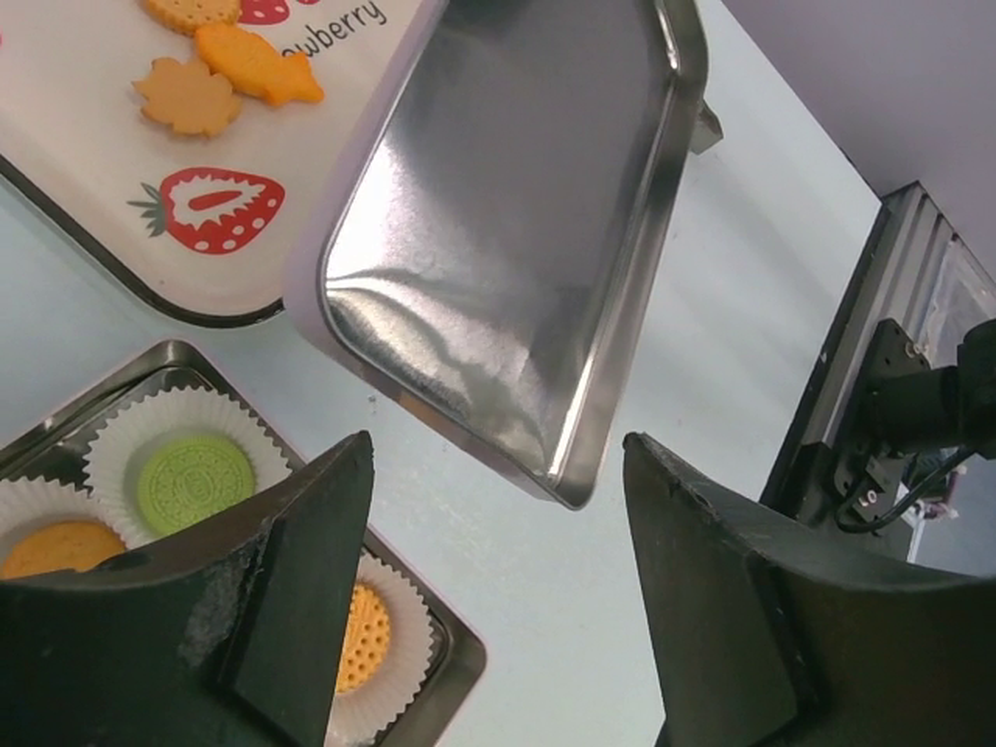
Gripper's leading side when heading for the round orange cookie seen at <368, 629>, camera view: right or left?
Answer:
Left.
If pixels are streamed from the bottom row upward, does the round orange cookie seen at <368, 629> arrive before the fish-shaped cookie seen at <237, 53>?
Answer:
Yes.
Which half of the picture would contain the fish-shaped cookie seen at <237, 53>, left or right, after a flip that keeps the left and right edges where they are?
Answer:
Left.
